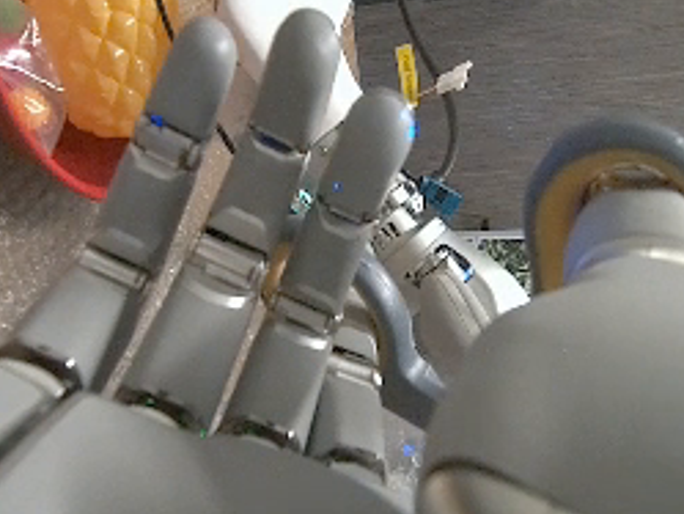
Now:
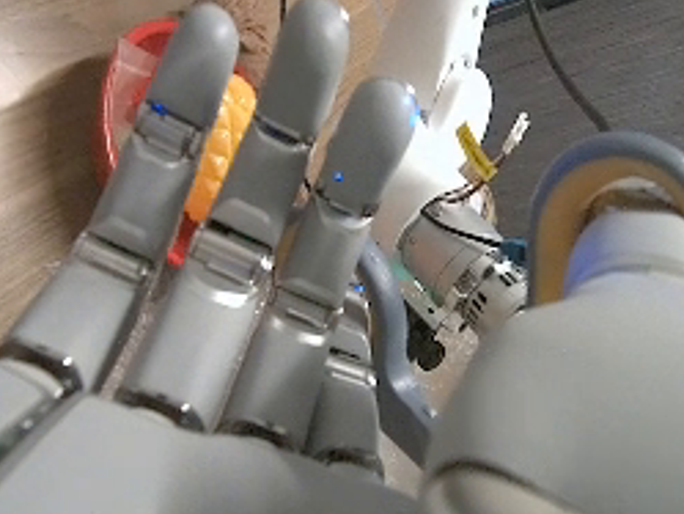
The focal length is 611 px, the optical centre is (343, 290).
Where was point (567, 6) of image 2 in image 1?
[450, 0]
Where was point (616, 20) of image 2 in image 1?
[494, 22]
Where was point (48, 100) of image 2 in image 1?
out of view
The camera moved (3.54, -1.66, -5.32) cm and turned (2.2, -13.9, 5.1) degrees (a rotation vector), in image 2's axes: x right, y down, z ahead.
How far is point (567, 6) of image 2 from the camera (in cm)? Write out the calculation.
Same point in image 1: (450, 0)
Lens distortion: small, but non-square pixels can throw off triangulation
Estimated depth ~ 190.9 cm
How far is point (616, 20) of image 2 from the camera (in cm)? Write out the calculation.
Same point in image 1: (494, 22)
Lens distortion: small, but non-square pixels can throw off triangulation
Estimated depth ~ 187.2 cm
